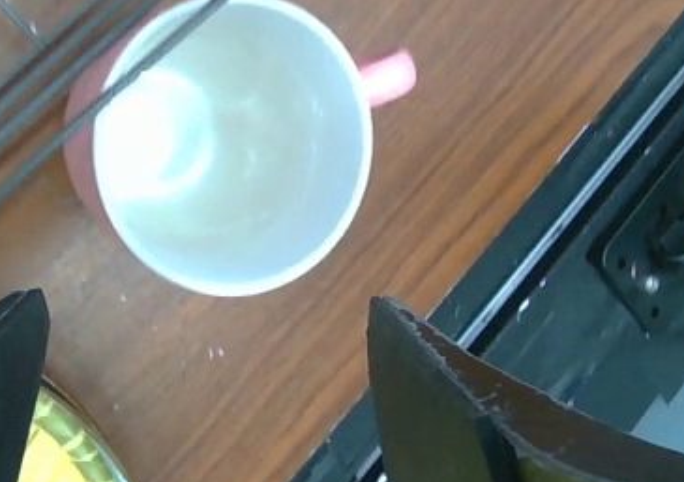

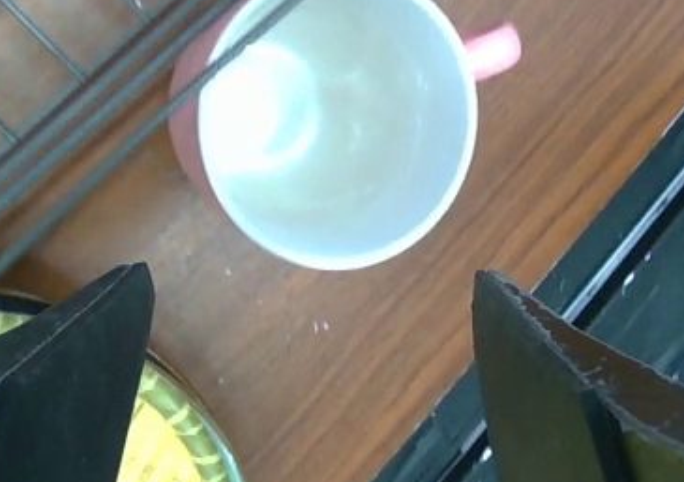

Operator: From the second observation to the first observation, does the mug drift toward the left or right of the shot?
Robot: left
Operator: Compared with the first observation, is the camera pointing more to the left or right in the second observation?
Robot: left
